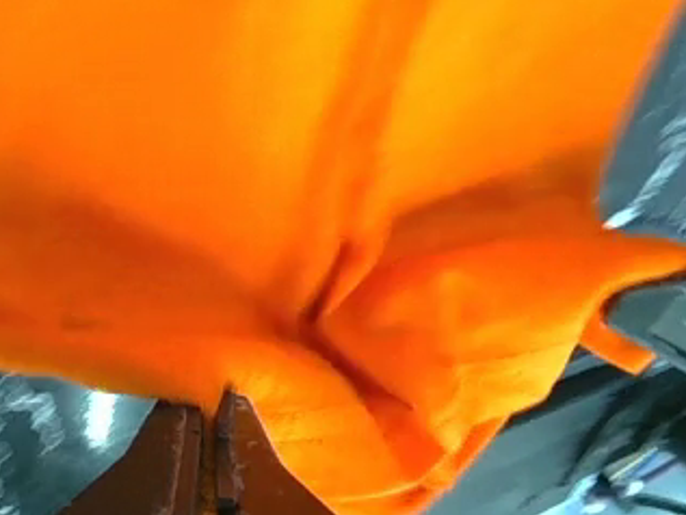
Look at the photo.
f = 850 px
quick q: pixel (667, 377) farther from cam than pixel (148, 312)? Yes
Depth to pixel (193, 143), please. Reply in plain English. Measured from the camera, pixel (193, 143) is 6.6 inches away.
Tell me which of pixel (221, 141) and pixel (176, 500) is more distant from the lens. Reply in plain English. Of the two, pixel (221, 141) and pixel (176, 500), the farther is pixel (221, 141).
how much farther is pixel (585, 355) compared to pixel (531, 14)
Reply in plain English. Depth-wise, pixel (585, 355) exceeds pixel (531, 14) by 8.1 inches.
